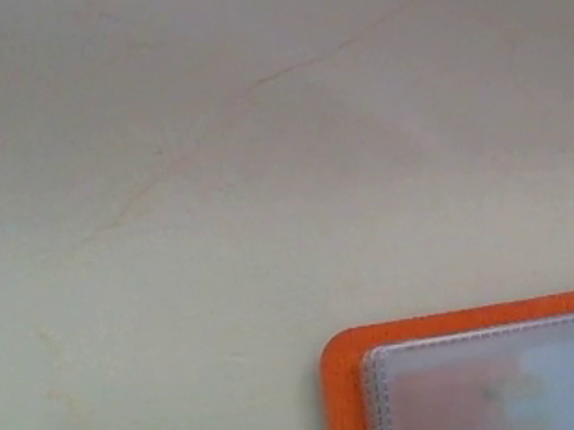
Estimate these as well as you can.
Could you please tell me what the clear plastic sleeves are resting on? An orange backing or cover
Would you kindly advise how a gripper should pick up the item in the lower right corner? Grip it gently by its outer edge so the thin plastic isn't bent or torn.
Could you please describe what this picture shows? A pale, marble-like surface with thin veins, and part of an orange item holding clear plastic sleeves in the lower right corner.
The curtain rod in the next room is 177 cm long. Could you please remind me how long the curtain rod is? 177 cm
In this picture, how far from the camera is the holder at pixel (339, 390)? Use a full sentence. The distance between the camera and the holder at pixel (339, 390) comes out to 0.147 m.
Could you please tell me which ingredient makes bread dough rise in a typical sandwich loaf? Yeast
